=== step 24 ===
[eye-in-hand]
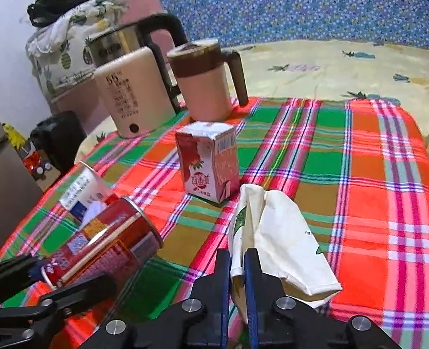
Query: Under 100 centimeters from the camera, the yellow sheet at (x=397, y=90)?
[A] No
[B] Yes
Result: [B]
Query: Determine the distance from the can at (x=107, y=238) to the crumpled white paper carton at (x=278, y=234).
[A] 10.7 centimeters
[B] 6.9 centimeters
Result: [A]
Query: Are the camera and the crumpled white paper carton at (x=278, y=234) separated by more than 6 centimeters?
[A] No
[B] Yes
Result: [B]
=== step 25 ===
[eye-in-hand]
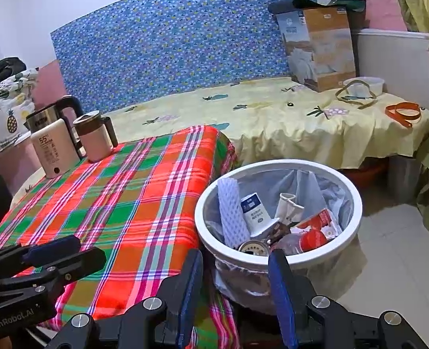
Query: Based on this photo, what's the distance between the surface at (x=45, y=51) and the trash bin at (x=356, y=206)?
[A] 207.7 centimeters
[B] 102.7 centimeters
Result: [A]
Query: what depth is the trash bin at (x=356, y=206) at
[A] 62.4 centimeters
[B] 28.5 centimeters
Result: [B]
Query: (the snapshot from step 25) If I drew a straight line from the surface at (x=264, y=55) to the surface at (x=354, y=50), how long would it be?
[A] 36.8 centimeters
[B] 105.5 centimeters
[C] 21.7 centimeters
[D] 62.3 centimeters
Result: [D]
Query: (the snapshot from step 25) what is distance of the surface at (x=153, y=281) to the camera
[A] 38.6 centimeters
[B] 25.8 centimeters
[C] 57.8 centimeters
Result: [B]
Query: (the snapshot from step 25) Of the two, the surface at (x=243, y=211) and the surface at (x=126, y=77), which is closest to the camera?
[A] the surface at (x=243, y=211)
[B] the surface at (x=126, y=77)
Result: [A]
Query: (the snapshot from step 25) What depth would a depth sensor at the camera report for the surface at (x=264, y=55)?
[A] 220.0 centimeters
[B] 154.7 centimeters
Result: [B]
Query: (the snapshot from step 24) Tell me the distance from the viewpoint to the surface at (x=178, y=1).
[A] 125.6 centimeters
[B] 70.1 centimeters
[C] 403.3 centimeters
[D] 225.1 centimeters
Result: [A]
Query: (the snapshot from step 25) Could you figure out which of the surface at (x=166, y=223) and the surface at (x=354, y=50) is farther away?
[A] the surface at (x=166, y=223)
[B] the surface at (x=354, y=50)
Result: [B]
